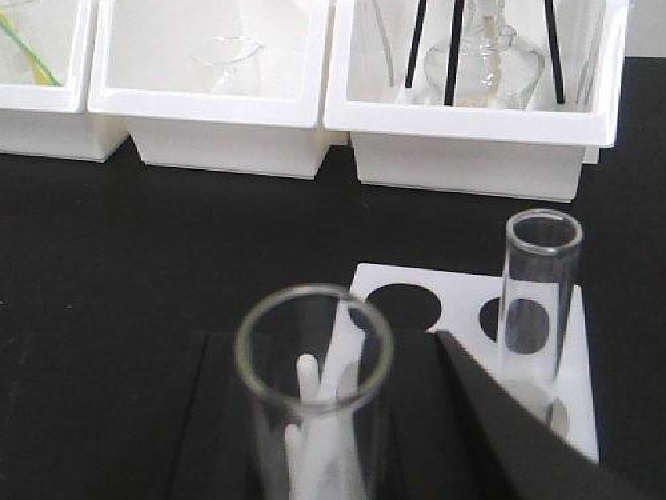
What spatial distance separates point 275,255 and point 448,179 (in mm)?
114

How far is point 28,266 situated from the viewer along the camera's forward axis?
1.253 feet

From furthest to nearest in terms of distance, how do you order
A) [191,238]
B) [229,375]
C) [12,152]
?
[12,152] > [191,238] > [229,375]

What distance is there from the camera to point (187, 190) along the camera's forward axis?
43.0cm

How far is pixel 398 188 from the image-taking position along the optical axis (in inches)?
16.21

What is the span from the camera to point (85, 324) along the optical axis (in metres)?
0.342

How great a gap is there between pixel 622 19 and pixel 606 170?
0.104m

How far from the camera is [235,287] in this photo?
0.354 m

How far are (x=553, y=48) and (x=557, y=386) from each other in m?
0.311

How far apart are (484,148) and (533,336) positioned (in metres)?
0.199

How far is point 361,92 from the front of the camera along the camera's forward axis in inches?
15.79

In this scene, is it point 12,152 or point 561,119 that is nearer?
point 561,119

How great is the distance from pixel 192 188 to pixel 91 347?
0.452 feet

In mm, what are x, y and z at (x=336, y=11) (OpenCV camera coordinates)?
(2, -138, 375)

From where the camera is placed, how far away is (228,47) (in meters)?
0.479

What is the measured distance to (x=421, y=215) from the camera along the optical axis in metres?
0.390

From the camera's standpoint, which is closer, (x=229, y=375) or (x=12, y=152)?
(x=229, y=375)

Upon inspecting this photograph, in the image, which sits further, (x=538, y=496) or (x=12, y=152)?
(x=12, y=152)

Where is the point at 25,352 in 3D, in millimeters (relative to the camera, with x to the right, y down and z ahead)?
(-152, 51, 329)

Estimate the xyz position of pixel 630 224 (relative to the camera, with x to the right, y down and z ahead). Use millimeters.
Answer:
(164, -14, 369)

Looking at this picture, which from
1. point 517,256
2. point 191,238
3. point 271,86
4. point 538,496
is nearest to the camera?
point 538,496

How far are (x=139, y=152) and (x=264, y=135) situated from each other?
101 mm

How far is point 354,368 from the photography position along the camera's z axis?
9.7 cm
